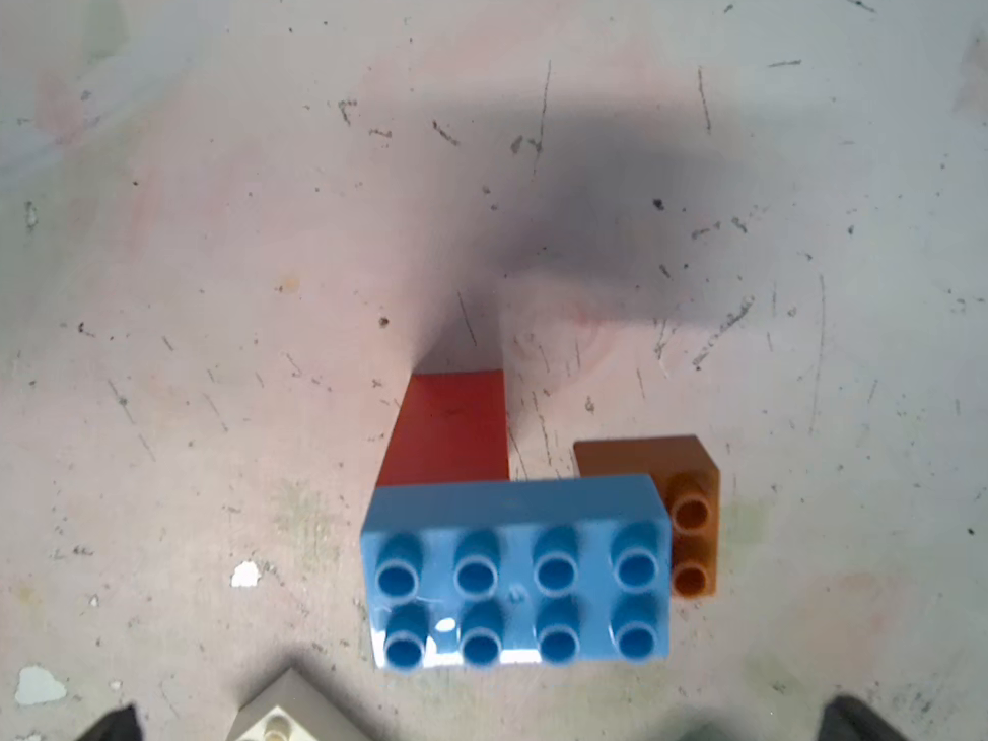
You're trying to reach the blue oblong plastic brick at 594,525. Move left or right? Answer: Right
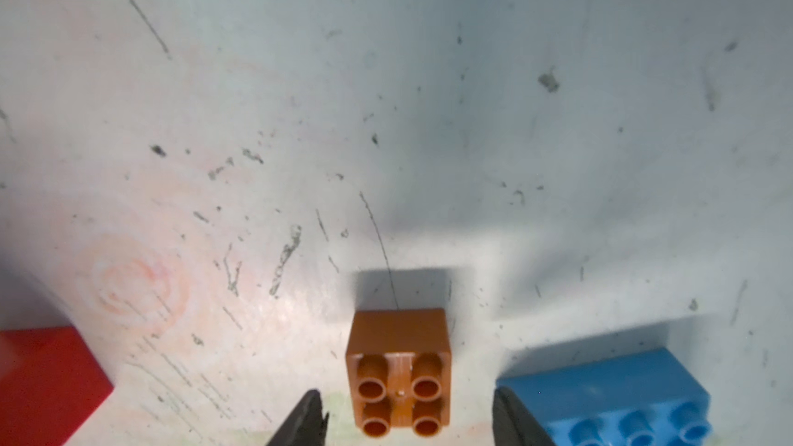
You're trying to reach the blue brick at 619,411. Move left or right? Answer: Right
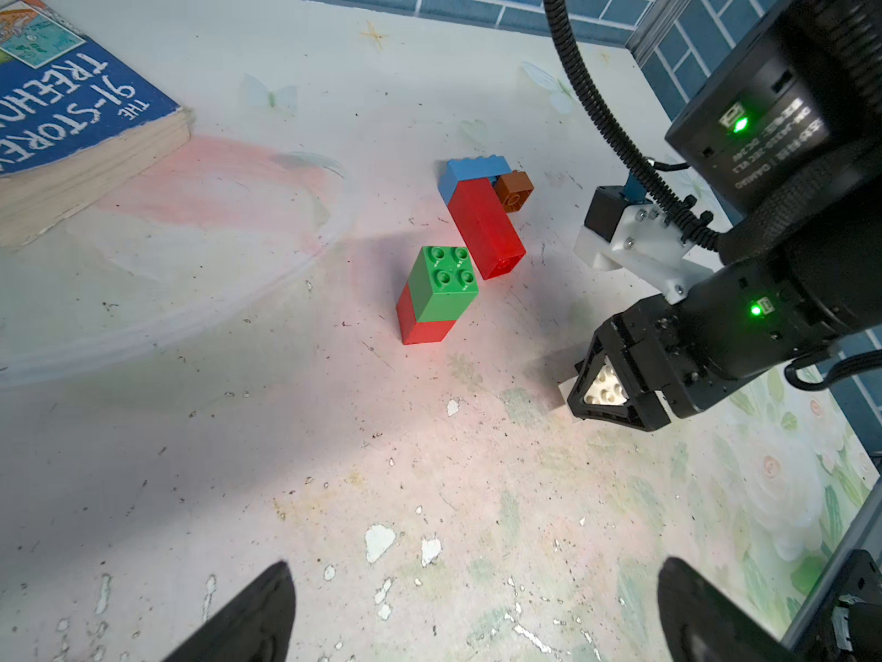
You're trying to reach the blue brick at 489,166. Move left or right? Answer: Right
